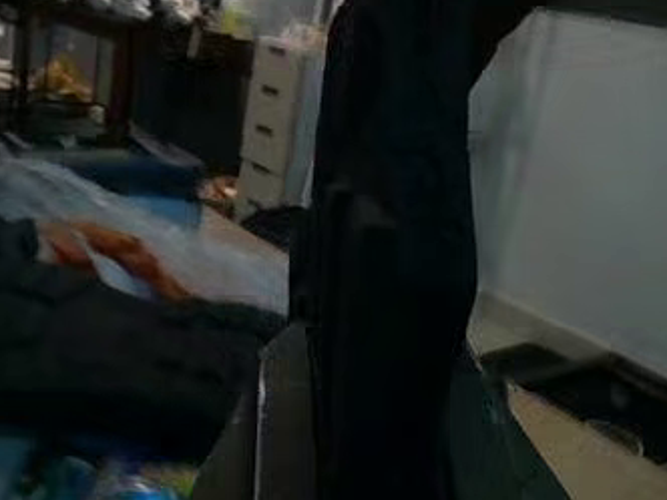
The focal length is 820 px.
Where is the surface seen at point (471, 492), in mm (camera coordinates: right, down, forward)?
(12, 21, 72)

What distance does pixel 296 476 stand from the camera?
0.074 metres

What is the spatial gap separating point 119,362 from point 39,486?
70 millimetres

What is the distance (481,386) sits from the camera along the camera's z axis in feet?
0.275

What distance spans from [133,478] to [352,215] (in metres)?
0.303

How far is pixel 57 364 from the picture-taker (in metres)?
0.410

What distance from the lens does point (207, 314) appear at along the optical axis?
0.438m

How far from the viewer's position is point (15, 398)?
0.400 meters

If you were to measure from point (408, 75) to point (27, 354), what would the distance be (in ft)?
1.256

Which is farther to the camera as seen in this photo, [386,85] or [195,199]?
[195,199]

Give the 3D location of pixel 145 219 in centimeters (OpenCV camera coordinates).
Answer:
(-14.5, -2.4, 62.1)

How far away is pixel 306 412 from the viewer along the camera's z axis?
0.267 ft

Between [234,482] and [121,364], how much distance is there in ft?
1.149

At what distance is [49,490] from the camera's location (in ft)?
1.263

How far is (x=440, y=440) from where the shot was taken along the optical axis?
0.074m

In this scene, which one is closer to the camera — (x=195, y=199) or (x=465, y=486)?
(x=465, y=486)

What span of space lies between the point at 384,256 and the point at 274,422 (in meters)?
0.022

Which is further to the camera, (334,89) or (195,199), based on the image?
(195,199)

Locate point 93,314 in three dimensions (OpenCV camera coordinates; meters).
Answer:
(-0.132, 0.035, 0.441)

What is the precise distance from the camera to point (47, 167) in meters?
0.663

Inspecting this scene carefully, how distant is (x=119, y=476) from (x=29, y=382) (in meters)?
0.085
